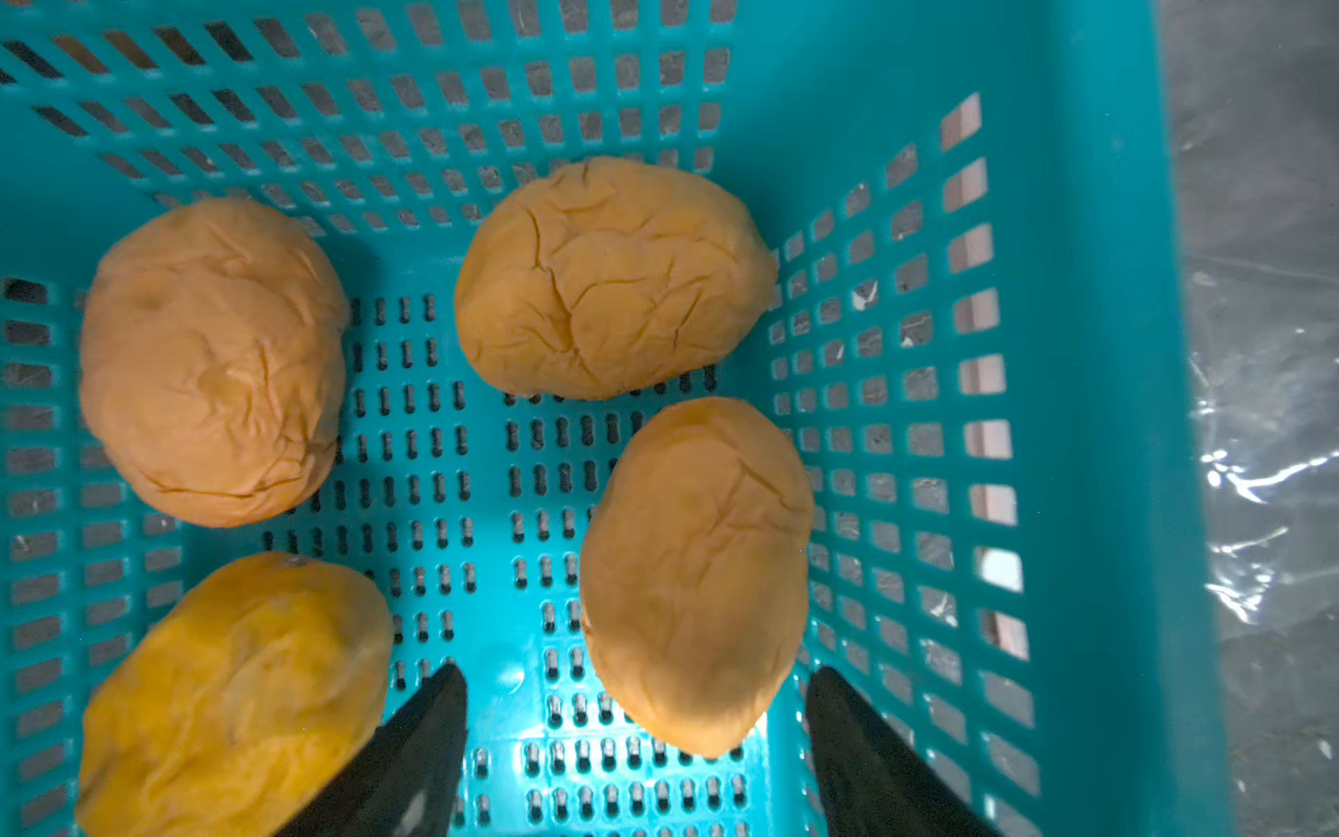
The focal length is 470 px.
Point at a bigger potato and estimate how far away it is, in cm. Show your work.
Location: (621, 271)
Endpoints: (458, 330), (753, 223)
Size in pixels = √((753 − 458)² + (330 − 223)²) = 314 px
Actual size ≈ 8.3 cm
Distance from the camera = focal length × actual size ÷ size in pixels = 470 × 8.3 ÷ 314 = 12.4 cm
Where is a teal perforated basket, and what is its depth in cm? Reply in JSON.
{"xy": [936, 144], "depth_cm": 8.8}
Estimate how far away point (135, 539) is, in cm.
14.1
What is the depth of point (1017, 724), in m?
0.083
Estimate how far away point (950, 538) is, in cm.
9.4
